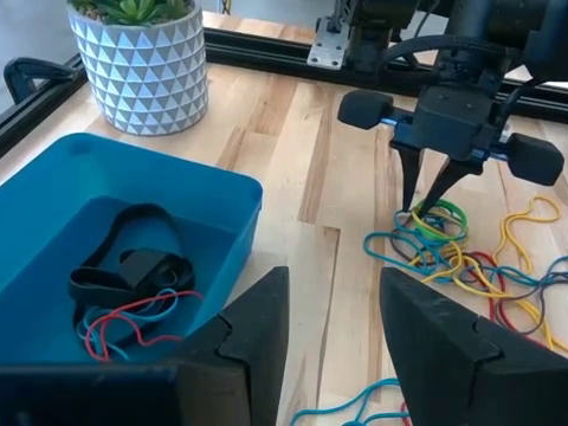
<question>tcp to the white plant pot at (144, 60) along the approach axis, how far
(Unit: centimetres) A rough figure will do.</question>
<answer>About 31 cm</answer>
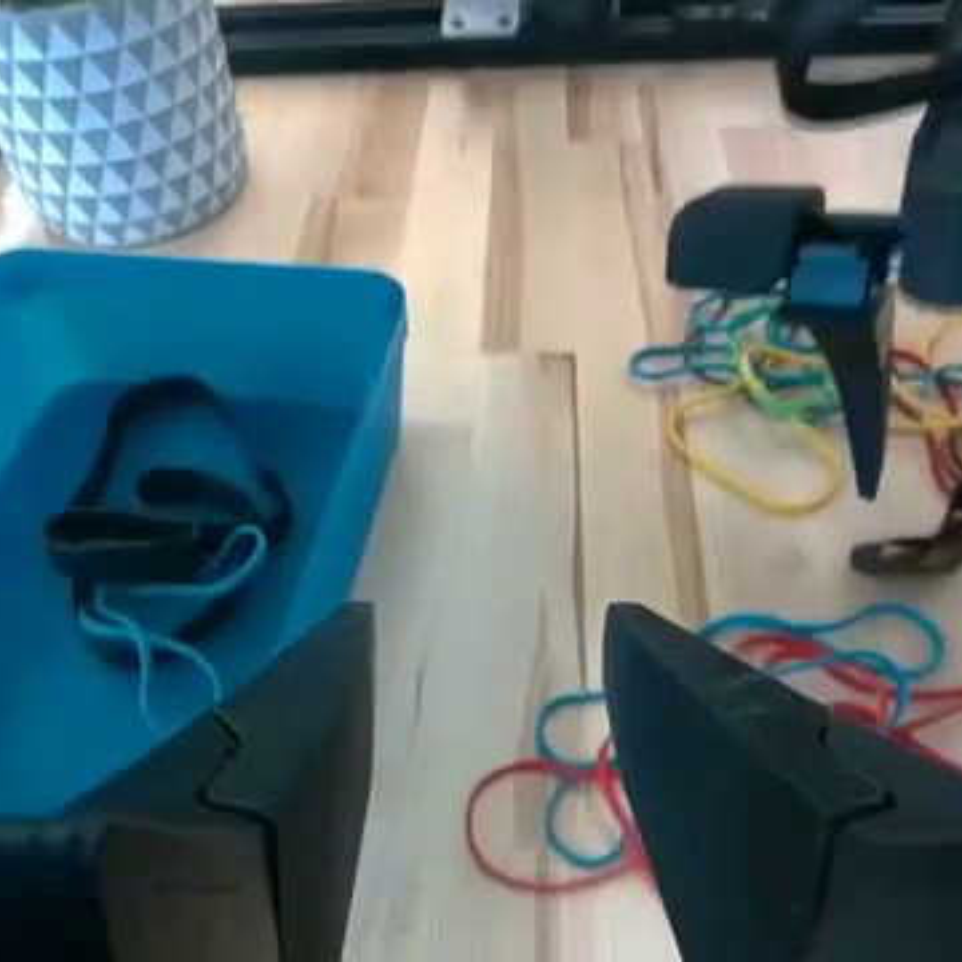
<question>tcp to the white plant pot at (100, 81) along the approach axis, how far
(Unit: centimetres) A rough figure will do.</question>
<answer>About 35 cm</answer>
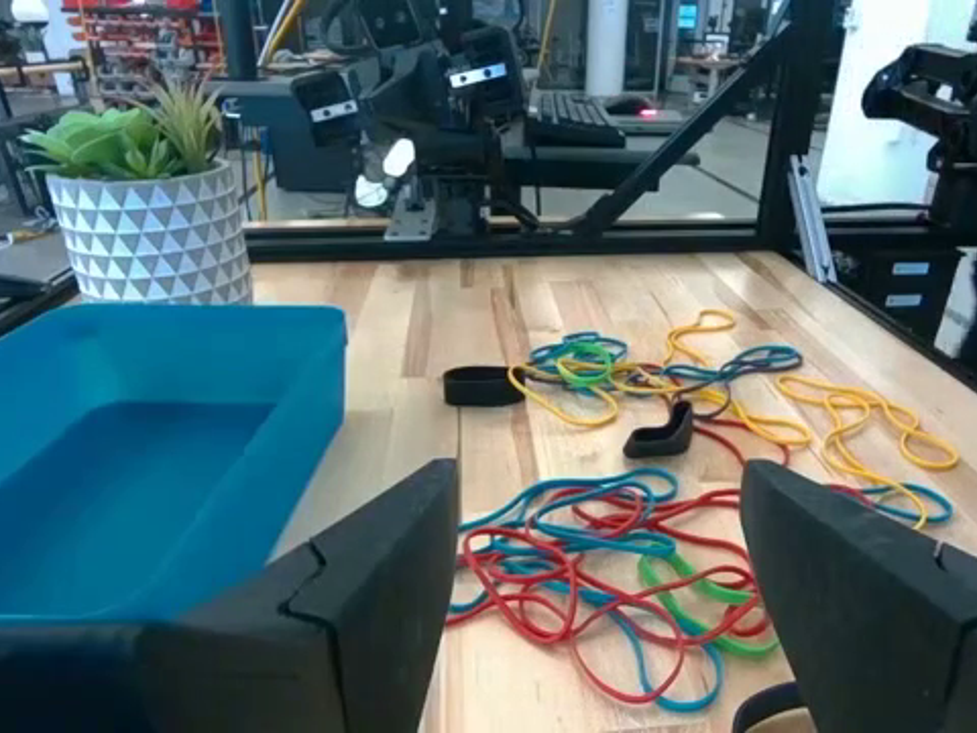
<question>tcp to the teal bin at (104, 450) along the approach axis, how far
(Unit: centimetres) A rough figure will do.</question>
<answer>About 18 cm</answer>
